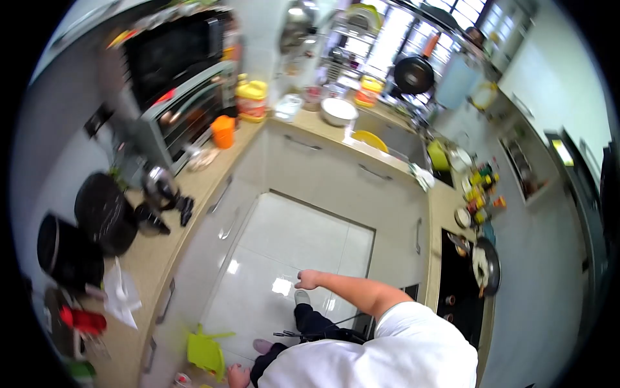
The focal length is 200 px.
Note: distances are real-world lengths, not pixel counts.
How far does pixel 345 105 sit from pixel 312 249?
1.052 metres

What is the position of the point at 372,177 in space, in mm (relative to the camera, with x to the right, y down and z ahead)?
(355, -81, 1174)

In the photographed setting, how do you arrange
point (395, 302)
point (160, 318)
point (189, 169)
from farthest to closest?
1. point (189, 169)
2. point (160, 318)
3. point (395, 302)

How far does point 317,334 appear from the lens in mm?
478

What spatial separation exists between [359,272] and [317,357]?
4.145 feet

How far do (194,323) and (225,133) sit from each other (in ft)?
3.612

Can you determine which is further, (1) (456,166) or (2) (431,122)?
(2) (431,122)

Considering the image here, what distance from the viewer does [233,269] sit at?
1311 millimetres

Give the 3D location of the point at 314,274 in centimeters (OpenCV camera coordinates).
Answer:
(0.0, 25.7, 57.7)

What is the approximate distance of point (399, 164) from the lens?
1020 mm

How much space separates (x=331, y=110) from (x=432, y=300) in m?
1.046

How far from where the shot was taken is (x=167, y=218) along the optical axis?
58.2cm

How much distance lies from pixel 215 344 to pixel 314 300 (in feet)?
2.600

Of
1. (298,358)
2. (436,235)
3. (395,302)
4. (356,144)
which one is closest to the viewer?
(298,358)

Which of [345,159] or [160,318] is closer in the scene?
[160,318]

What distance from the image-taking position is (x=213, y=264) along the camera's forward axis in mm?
1007

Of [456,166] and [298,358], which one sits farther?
[456,166]

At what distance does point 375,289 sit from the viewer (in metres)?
0.400

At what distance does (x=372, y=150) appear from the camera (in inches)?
41.66

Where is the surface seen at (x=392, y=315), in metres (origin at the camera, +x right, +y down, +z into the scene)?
(0.136, 0.217, 0.276)

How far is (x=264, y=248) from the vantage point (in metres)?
1.427

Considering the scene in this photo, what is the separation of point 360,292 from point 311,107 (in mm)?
962

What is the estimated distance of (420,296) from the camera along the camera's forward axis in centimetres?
69.9
